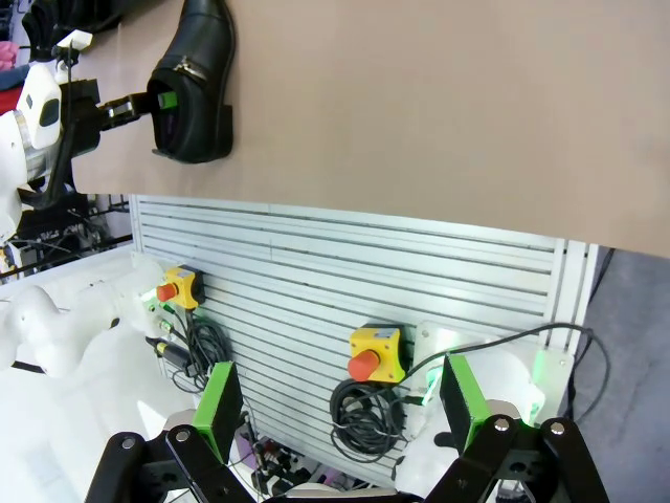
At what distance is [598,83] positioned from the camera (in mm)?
257

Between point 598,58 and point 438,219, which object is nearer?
point 598,58

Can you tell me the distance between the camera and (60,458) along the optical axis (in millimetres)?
936

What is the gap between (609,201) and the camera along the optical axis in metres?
0.28

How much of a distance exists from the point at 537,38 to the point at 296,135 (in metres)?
0.29

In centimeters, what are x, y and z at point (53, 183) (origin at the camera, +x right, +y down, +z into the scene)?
(-32.2, -8.6, 34.5)

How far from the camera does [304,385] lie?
2.496 feet

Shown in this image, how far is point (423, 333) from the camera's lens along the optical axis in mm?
568

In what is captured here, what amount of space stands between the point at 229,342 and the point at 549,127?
780 mm

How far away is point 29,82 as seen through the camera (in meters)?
0.27

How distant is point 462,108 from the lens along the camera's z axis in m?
0.33

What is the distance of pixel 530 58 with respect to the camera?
283mm

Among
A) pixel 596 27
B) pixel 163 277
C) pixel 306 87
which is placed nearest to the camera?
pixel 596 27

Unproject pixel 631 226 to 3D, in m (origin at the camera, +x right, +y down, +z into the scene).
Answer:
(0.274, -0.030, 0.275)

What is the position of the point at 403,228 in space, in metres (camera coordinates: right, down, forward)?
(0.100, -0.044, 0.548)

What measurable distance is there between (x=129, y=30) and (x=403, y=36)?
56.2 cm

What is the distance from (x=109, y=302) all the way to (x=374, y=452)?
0.67 metres

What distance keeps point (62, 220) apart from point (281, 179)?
113.76 inches

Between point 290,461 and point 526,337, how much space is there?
655mm

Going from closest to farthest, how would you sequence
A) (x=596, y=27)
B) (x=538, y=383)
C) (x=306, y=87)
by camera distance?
1. (x=596, y=27)
2. (x=306, y=87)
3. (x=538, y=383)

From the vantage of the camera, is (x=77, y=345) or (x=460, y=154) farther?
(x=77, y=345)

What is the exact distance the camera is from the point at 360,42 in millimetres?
364

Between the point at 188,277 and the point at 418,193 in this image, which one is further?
the point at 188,277
